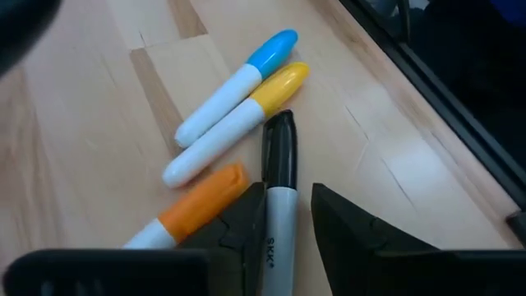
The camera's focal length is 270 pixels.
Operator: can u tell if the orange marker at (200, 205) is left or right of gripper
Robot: It's left for the orange marker at (200, 205).
